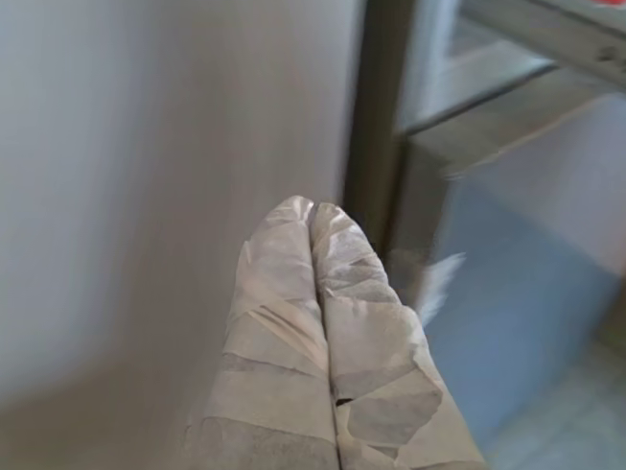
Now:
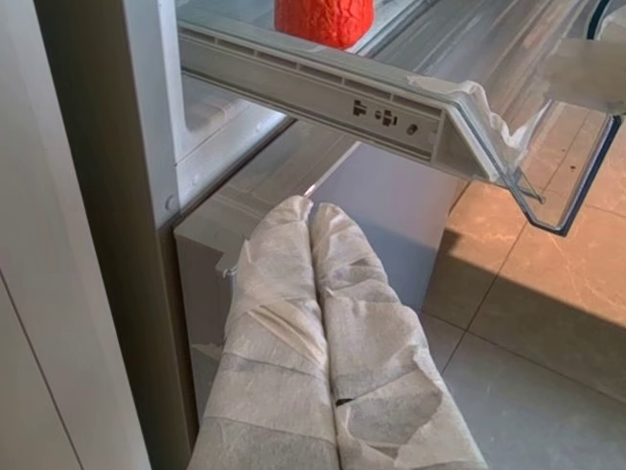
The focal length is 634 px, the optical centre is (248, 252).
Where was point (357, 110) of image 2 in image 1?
[602, 57]
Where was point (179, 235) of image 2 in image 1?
[414, 143]
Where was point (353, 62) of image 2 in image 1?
[612, 13]
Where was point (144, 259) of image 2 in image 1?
[377, 159]
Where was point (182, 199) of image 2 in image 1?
[424, 114]
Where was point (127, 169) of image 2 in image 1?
[390, 74]
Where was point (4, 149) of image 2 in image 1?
[317, 26]
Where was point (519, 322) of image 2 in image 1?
out of view
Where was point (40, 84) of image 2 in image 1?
out of view
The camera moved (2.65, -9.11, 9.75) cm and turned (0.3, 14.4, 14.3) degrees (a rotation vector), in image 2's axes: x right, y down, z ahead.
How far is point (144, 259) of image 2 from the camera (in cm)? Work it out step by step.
Same point in image 1: (377, 159)
Lens distortion: small
Without the rotation = (377, 159) rotated by (-0.3, -14.4, -14.3) degrees = (191, 155)
Disparity in y = 155 − 259 = -104 px
Pixels from centre = 155 − 252 = -97 px
Depth = (focal length × move down − pixels from centre × move ahead) / disparity = (634 × (-9.11) − (-97) × 9.75) / (-104) = (-5775.74 − (-945.75)) / (-104) = -4829.99 / (-104) = 46.4 cm
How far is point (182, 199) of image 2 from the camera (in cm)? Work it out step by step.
Same point in image 1: (424, 114)
Lens distortion: small
Without the rotation = (424, 114) rotated by (-0.3, -14.4, -14.3) degrees = (224, 103)
Disparity in y = 103 − 199 = -96 px
Pixels from centre = 103 − 252 = -149 px
Depth = (focal length × move down − pixels from centre × move ahead) / disparity = (634 × (-9.11) − (-149) × 9.75) / (-96) = (-5775.74 − (-1452.75)) / (-96) = -4322.99 / (-96) = 45.0 cm
